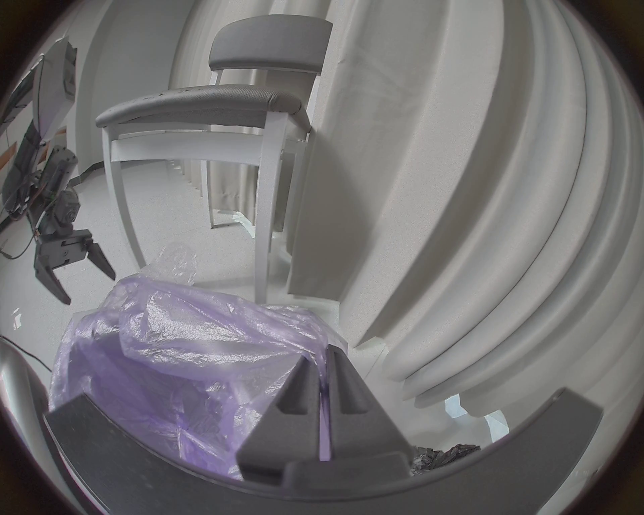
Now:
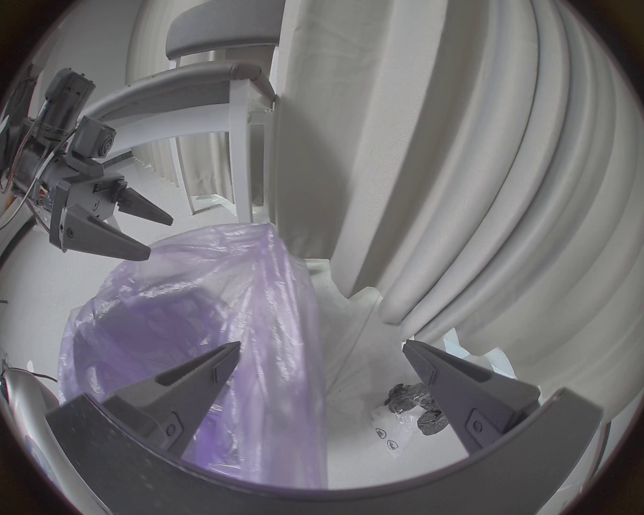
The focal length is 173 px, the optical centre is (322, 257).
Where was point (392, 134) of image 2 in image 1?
[428, 192]
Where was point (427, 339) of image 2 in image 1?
[429, 401]
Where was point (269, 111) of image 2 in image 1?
[302, 141]
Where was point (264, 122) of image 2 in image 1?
[296, 152]
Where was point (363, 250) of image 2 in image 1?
[378, 304]
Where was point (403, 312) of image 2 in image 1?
[409, 371]
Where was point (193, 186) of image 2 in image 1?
[216, 200]
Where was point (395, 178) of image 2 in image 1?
[425, 239]
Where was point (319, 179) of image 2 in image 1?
[343, 223]
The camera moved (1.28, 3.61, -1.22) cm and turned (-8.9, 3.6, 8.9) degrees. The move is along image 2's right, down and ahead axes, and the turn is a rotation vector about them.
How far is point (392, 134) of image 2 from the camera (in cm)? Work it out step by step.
In image 1: (428, 192)
Lens distortion: too large to triangulate
Depth ~ 20.7 cm
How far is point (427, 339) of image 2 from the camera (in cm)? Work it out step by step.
In image 1: (429, 401)
Lens distortion: too large to triangulate
Depth ~ 32.1 cm
